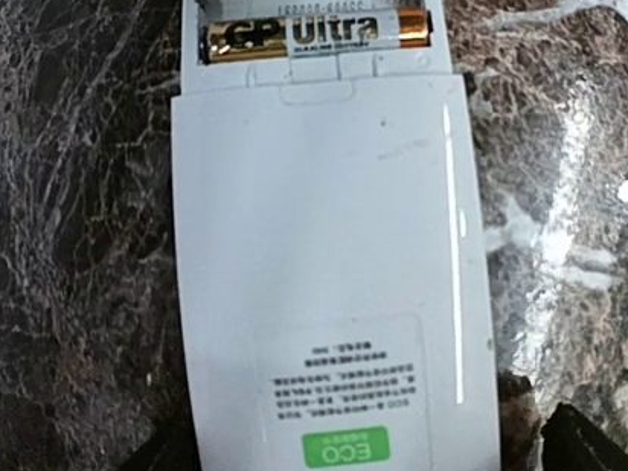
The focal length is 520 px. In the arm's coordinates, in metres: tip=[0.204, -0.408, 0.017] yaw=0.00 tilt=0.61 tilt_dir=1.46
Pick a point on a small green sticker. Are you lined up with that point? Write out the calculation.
Small green sticker: pixel (365, 444)
Going straight down, the gripper lands at: (376, 440)
Gap right in the picture ~ -0.003 m
Gap up in the picture ~ 0.004 m
Picture right, in the arm's axes = (cos(yaw), sin(yaw)) = (cos(0.00), sin(0.00)) = (1.000, 0.000)
Picture up, in the arm's axes = (-sin(yaw), cos(yaw)) = (0.000, 1.000)
Move = gap right * picture right + gap up * picture up = -0.003 * (1.000, 0.000) + 0.004 * (0.000, 1.000) = (-0.003, 0.004) m
New position = tip + move = (0.204, -0.408) + (-0.003, 0.004) = (0.201, -0.404) m
Length of the move = sqrt((-0.003)**2 + 0.004**2) = 0.005 m
Lined up (within 0.02 m)? 0.005 < 0.02, so yes
